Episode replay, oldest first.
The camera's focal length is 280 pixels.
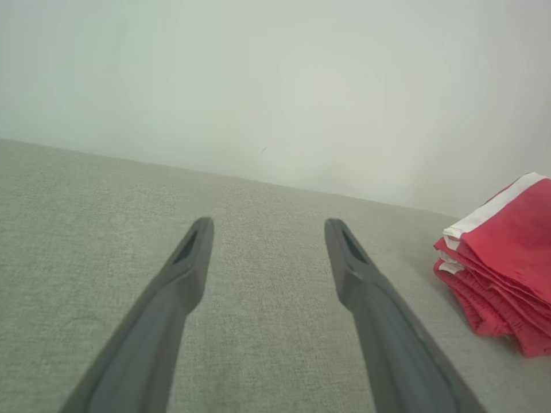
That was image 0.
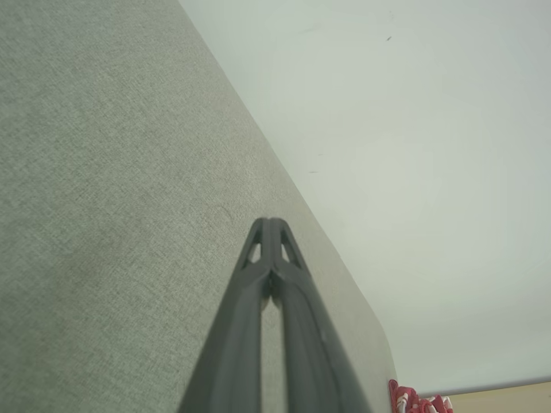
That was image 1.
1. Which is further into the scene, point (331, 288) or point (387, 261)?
Point (387, 261) is further.
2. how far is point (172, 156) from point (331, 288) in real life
They're about 31.6 centimetres apart.
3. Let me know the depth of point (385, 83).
56.1 centimetres, roughly.
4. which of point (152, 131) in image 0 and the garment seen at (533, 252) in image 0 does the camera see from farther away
I think point (152, 131) in image 0.
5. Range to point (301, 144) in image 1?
Maybe 63.7 centimetres.
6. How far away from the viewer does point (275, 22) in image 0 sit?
Around 47.1 centimetres.
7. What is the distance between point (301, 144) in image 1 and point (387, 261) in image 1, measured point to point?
Approximately 42.6 centimetres.
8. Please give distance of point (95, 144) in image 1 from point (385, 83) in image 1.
55.5 centimetres
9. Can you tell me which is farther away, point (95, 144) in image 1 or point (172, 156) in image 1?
The farther one is point (172, 156) in image 1.
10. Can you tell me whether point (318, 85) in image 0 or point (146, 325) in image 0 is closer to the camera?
Point (146, 325) in image 0 is in front.
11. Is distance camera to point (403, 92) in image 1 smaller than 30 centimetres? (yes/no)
no
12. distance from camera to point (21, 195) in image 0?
Looks like 22.2 centimetres.
